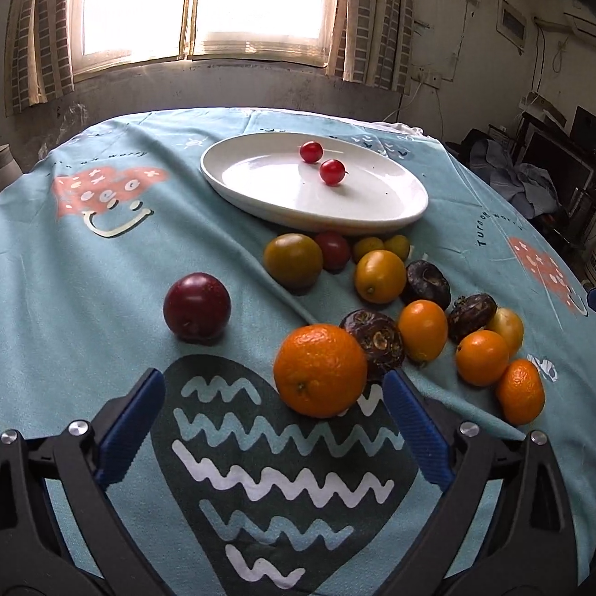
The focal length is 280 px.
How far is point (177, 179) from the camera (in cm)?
28.2
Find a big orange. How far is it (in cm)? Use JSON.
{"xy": [320, 370], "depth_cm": 11.8}
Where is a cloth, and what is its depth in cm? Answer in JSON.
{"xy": [44, 284], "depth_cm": 16.7}
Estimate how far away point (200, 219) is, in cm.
22.7
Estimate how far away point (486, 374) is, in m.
0.135
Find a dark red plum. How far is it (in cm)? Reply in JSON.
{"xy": [196, 306], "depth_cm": 14.7}
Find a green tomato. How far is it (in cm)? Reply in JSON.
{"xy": [293, 259], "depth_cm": 18.2}
